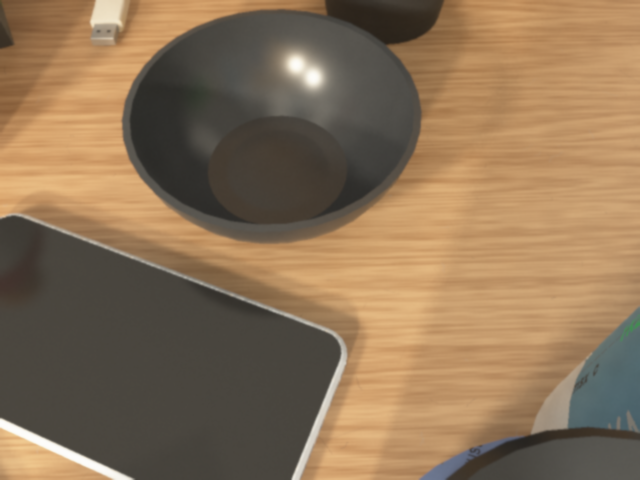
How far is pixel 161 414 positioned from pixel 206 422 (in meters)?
0.02

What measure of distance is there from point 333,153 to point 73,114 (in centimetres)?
12.8

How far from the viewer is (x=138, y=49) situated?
321 mm

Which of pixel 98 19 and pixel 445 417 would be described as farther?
pixel 98 19

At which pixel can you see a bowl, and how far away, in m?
(272,124), 0.288 m

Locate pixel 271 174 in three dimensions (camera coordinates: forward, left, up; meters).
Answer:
(0.273, 0.022, 0.029)

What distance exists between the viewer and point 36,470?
21.1 cm

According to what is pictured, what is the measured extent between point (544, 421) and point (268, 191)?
0.465 ft

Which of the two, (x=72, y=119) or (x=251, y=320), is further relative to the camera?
(x=72, y=119)

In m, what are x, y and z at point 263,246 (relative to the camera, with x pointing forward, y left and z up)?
(0.259, 0.024, -0.003)

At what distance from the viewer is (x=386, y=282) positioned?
25.0cm

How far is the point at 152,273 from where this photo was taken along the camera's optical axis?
242mm

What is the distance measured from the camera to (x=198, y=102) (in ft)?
0.91

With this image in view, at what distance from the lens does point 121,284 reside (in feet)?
0.79

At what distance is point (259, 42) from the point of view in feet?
0.92

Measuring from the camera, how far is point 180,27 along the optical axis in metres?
0.33

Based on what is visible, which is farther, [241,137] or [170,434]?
[241,137]

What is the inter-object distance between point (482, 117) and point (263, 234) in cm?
14.1
